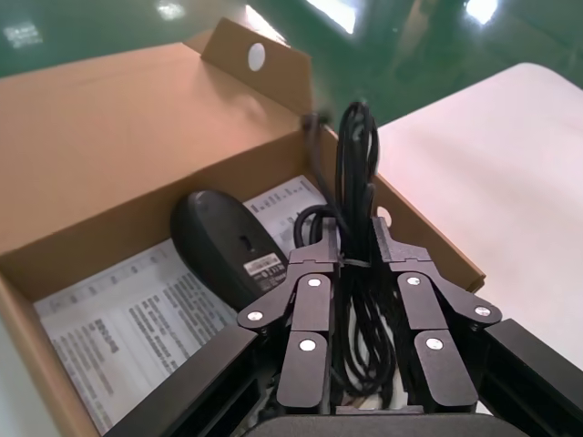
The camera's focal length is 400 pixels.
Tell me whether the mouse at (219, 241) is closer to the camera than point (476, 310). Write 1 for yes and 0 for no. 0
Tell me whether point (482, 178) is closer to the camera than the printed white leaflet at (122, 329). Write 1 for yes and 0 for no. 0
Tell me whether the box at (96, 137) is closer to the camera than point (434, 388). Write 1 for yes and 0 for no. 0
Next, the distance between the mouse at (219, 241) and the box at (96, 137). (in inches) 4.8 inches
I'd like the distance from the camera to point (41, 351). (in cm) 20.9 centimetres
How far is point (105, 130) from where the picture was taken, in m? 0.295 metres
